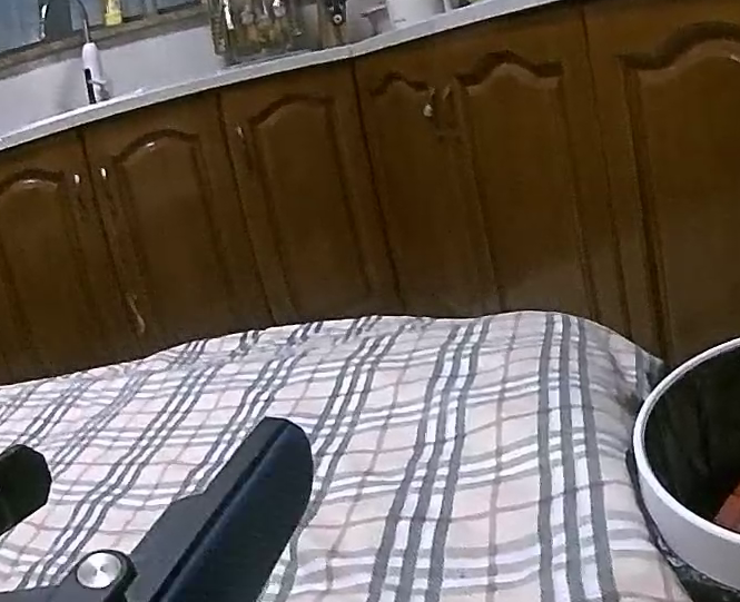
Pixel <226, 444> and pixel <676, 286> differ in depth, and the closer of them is pixel <226, 444>.
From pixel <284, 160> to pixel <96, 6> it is 0.98 meters.
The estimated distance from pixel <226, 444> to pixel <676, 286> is 0.67 meters.
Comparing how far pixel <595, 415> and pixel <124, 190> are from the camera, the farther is pixel <124, 190>.
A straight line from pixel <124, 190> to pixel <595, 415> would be 1.43 meters long.
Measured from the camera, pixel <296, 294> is 1.75 meters away.
